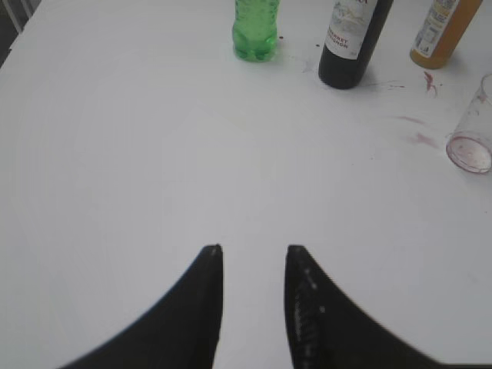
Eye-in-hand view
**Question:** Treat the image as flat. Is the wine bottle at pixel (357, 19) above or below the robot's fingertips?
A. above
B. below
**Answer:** A.

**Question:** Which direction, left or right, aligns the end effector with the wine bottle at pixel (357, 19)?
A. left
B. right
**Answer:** B.

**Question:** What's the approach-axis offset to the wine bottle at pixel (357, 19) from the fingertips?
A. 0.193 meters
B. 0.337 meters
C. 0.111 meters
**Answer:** B.

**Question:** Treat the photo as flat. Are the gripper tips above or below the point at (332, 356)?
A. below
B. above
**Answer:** B.

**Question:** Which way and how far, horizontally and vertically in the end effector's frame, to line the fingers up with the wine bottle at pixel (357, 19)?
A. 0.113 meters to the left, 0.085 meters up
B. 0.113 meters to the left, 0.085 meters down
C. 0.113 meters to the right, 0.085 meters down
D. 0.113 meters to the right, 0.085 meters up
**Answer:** D.

